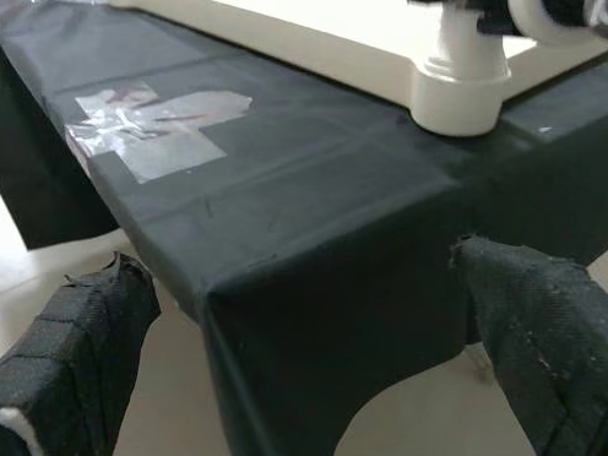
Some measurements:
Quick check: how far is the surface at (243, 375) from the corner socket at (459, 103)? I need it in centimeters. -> Approximately 20.8 centimeters.
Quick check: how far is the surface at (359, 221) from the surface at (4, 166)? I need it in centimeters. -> Approximately 90.8 centimeters.
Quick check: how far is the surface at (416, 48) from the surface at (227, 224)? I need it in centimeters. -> Approximately 21.2 centimeters.
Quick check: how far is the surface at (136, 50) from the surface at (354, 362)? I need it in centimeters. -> Approximately 37.7 centimeters.
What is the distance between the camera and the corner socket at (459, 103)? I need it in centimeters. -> Estimated at 30.8 centimeters.
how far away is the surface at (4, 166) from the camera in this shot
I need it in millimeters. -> It's about 920 millimeters away.
